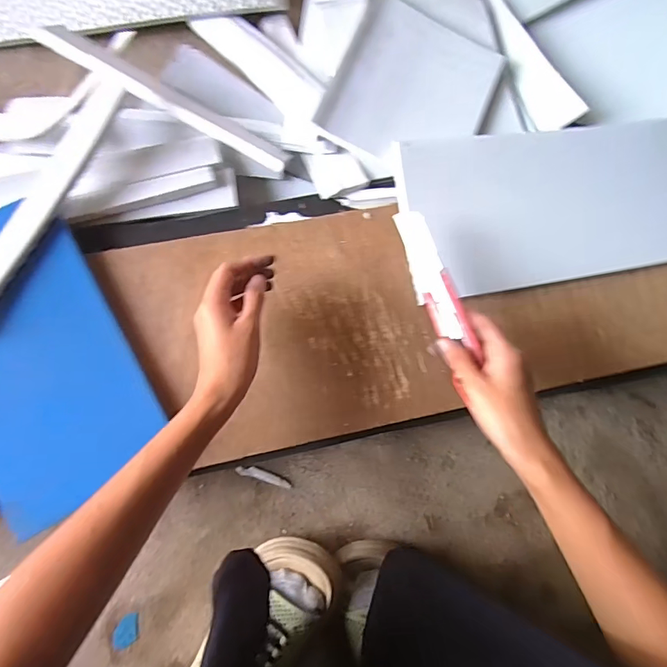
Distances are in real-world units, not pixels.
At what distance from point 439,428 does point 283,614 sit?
25.2 centimetres

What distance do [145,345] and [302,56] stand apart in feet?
1.25

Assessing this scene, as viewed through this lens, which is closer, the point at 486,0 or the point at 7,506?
the point at 7,506

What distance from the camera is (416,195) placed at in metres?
0.46

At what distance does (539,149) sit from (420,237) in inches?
8.61

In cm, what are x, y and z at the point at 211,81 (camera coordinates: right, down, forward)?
(-13.6, -28.0, 48.1)

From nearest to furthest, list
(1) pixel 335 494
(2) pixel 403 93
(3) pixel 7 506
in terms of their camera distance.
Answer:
(3) pixel 7 506 < (2) pixel 403 93 < (1) pixel 335 494

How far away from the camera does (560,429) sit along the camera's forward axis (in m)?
0.54

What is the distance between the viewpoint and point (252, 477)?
1.690 feet

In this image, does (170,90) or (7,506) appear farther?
(170,90)

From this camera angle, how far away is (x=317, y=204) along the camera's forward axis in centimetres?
47.1

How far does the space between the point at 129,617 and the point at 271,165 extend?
50.5 cm

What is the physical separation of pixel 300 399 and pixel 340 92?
323 mm

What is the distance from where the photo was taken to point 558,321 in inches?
18.17

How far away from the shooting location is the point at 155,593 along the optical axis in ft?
1.61

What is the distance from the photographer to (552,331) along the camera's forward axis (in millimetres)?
461

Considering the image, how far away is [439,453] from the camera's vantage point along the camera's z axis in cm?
53.0

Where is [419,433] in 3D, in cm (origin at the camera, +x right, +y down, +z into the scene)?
(10.1, 11.8, 52.8)

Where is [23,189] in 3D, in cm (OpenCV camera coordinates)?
(-29.5, -13.8, 41.8)

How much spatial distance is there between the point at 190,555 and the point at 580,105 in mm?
659

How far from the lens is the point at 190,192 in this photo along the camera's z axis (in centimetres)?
46.7

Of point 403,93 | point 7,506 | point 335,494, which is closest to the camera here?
point 7,506

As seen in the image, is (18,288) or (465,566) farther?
(465,566)
